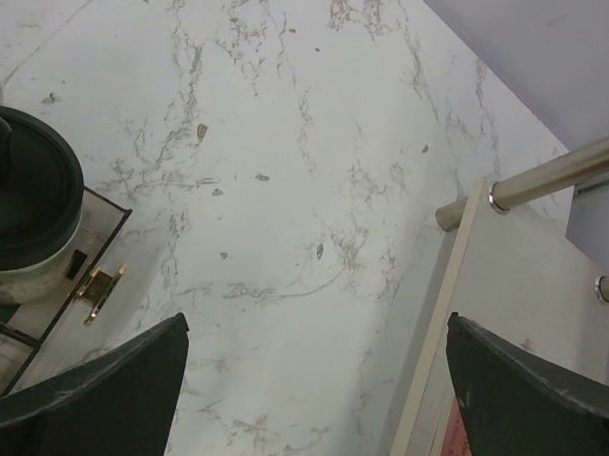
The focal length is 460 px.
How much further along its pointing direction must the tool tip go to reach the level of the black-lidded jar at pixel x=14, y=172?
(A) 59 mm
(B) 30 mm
A
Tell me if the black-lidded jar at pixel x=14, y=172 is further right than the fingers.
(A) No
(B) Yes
A
